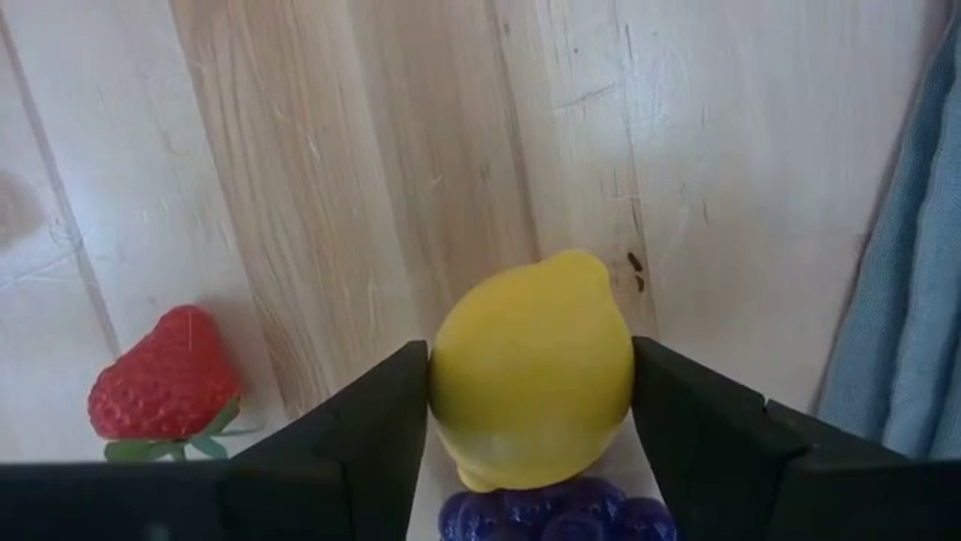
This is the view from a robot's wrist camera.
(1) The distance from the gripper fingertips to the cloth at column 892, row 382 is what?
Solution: Roughly 3.6 inches.
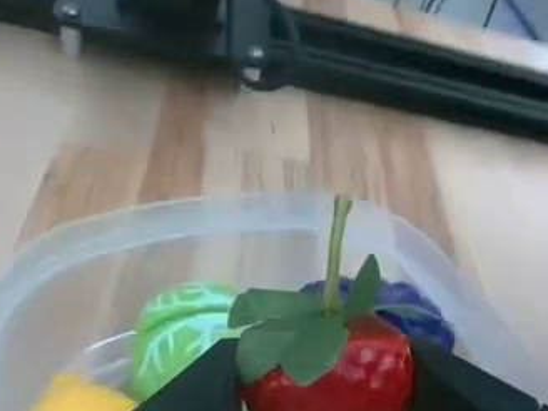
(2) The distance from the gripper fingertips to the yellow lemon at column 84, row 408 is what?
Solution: Roughly 2.7 inches.
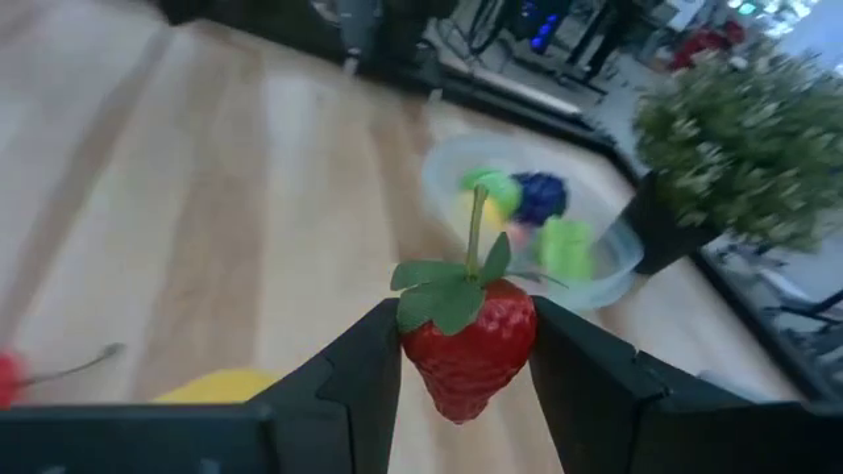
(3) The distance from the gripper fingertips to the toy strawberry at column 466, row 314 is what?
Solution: Roughly 0.7 inches.
